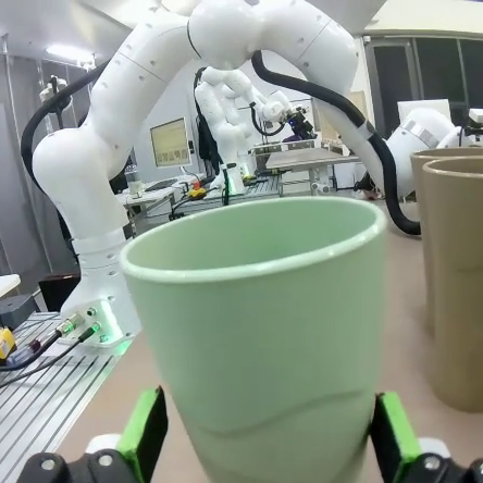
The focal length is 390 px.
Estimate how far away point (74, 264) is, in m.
4.771
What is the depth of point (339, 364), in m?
0.093
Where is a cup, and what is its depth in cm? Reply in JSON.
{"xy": [270, 358], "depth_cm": 8.7}
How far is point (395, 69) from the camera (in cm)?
532.1
